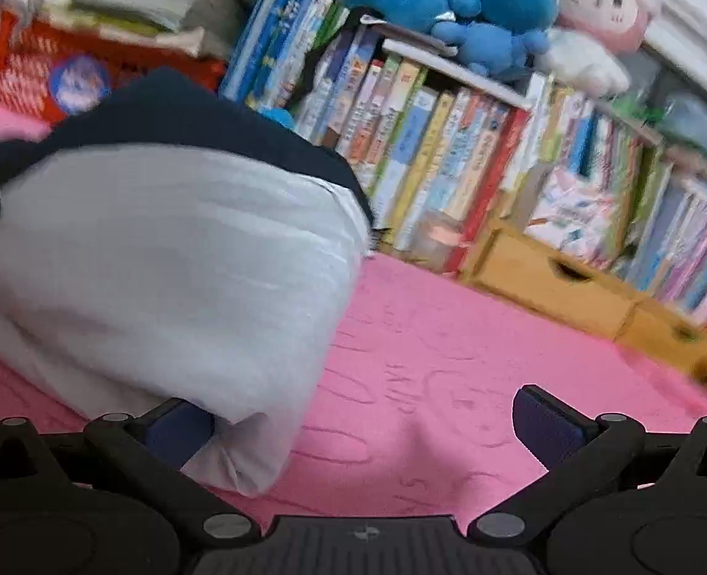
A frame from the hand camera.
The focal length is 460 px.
Of the point at column 92, row 410 and the point at column 627, row 240, the shallower in depth is the point at column 92, row 410.
The point at column 627, row 240 lies at a distance from the point at column 452, row 398 of about 19.4in.
How much farther the point at column 638, row 83 is than the point at column 437, row 256 from the camera: 3.3in.
In this photo, of the point at column 517, row 318 and the point at column 452, row 398, the one closer to the camera is the point at column 452, row 398.
The camera depth at the point at column 351, row 77 is 20.2in.
Measured in 3D, the distance from the point at column 638, row 83 to the point at column 92, row 410 is 34.0in.
